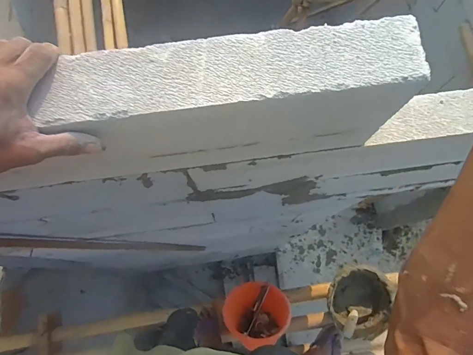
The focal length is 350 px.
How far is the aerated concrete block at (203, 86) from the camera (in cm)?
42.6
